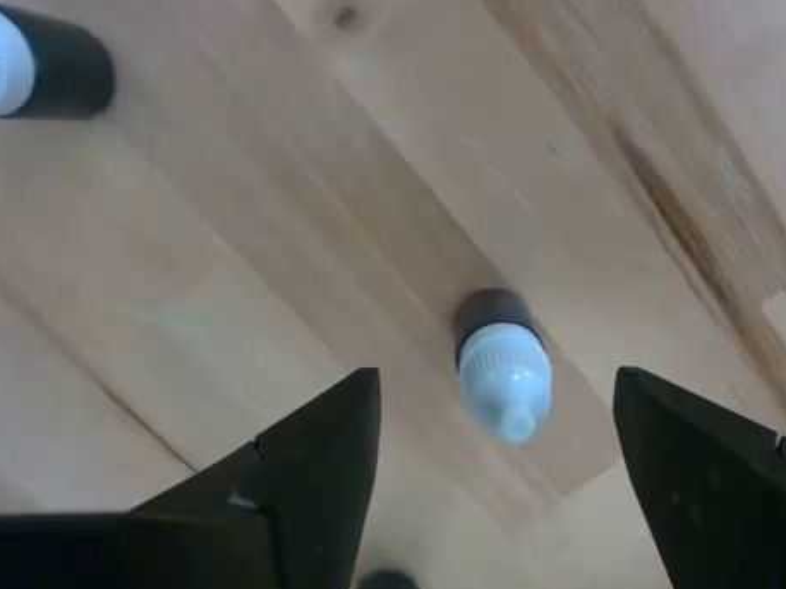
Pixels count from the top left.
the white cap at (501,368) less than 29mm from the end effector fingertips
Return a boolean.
True
